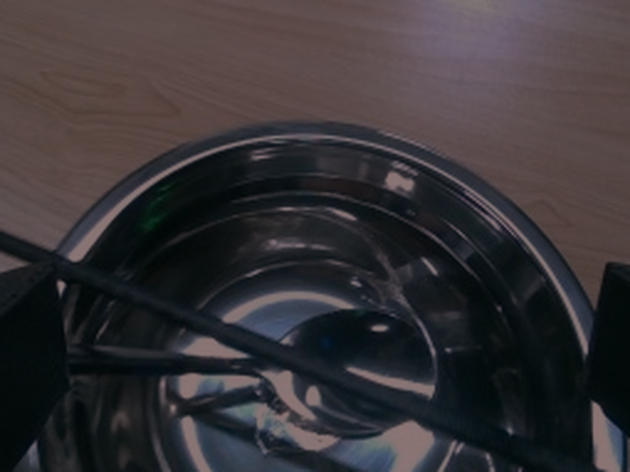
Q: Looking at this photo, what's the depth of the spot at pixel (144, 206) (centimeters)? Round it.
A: 14 cm
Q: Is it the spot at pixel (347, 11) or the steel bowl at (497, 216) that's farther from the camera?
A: the spot at pixel (347, 11)
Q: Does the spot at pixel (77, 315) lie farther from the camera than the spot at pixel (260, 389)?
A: nope
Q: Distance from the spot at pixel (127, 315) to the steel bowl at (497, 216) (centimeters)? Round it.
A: 10 cm
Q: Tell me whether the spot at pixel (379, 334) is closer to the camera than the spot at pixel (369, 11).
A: yep
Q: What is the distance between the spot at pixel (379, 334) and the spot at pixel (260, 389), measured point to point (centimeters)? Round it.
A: 4 cm
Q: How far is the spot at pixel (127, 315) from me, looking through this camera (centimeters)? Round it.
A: 14 cm
